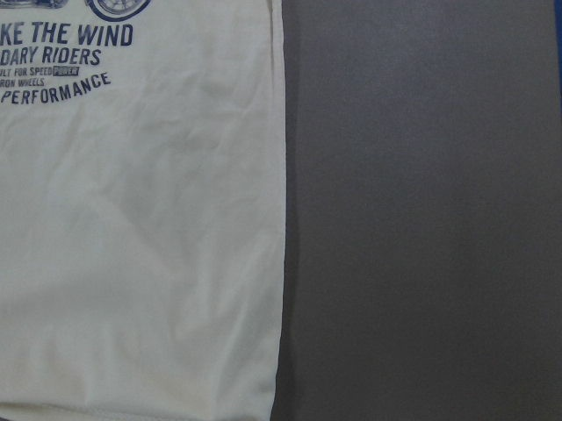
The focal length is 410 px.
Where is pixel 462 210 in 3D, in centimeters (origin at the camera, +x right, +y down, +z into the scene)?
(11.1, 0.1, 25.1)

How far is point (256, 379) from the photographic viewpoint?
0.763 ft

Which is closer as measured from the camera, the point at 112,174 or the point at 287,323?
the point at 287,323

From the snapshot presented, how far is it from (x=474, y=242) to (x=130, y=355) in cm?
21.8

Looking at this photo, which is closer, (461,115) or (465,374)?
(465,374)

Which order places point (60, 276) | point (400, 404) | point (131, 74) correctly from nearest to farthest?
point (400, 404)
point (60, 276)
point (131, 74)

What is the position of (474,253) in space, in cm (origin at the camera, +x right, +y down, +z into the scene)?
(11.6, 2.7, 24.5)

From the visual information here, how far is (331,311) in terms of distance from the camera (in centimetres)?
24.4

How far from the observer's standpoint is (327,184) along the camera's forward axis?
0.854 feet

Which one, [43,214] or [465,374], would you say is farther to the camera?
[43,214]

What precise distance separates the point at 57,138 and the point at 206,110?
10.2 centimetres

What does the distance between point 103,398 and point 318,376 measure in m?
0.126

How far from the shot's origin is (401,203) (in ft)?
0.834

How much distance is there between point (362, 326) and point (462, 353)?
59mm

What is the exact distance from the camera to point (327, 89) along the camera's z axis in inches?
10.76

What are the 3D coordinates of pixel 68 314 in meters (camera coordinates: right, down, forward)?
(-0.131, 0.065, 0.249)

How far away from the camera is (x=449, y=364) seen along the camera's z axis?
0.767 ft

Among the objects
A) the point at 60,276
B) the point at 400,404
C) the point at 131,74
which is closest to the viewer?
the point at 400,404

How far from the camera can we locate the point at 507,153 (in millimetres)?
256

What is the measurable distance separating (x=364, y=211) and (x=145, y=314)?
14.9cm

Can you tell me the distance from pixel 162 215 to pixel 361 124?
142 millimetres

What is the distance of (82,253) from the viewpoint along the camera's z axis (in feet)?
0.839

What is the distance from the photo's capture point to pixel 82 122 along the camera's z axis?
27.4cm
